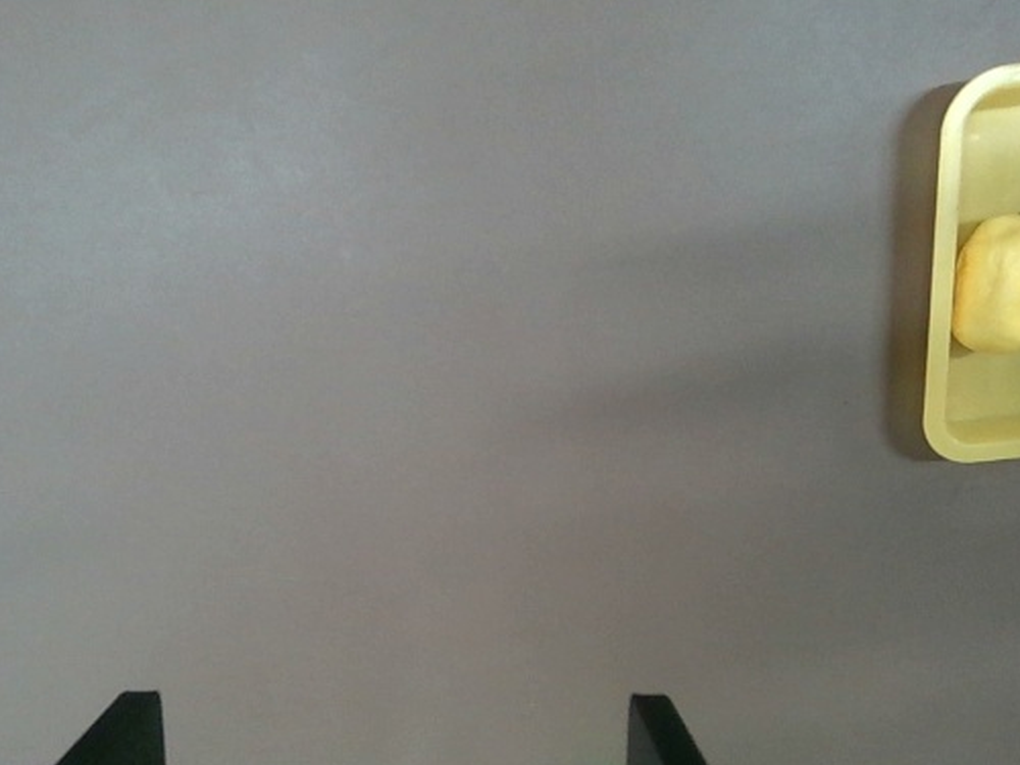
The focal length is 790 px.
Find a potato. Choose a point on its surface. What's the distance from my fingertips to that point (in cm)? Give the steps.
Where the fingertips would meet: at (397, 746), depth: about 16.4 cm
Potato: at (1008, 286), depth: about 51.5 cm
Ahead = object depth - fingertip depth = 51.5 - 16.4 = 35.1 cm
Right of the fingertips: about 38.0 cm
Down from the fingertips: about -16.8 cm
Total distance = sqrt(ahead^2 + right^2 + down^2) = sqrt(35.1^2 + 38.0^2 + (-16.8)^2) = 54.4 cm
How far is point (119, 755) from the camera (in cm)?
13.0
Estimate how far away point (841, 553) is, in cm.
61.4
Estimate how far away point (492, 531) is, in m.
0.62
